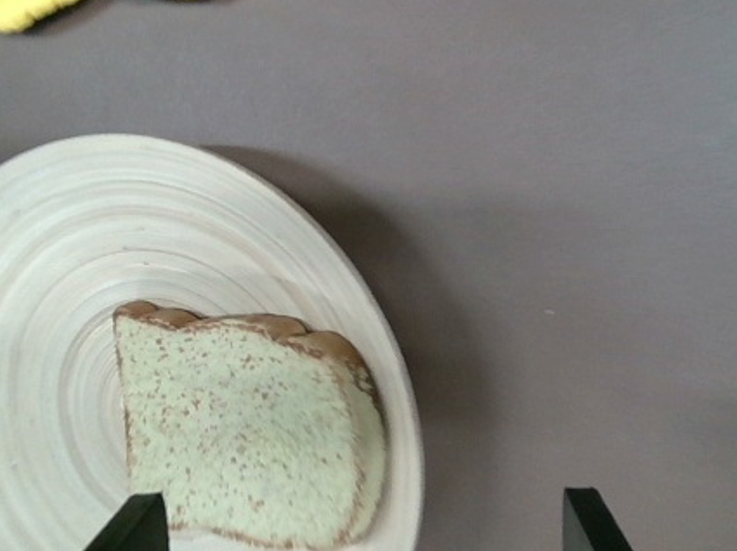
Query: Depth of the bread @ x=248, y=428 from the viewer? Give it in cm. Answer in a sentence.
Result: Seen from the camera, the bread @ x=248, y=428 lies at a depth of 32.1 cm.
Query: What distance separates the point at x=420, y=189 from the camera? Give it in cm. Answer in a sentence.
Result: Seen from the camera, the point at x=420, y=189 lies at a depth of 30.8 cm.
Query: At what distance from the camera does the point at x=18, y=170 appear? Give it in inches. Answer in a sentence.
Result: Along the camera's viewing axis, the point at x=18, y=170 is 12.8 in out.
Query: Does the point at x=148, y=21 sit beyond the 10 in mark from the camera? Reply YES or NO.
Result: YES
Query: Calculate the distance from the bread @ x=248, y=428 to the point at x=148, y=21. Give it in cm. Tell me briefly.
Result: Straight-line distance, the bread @ x=248, y=428 to the point at x=148, y=21: 20.8 cm.
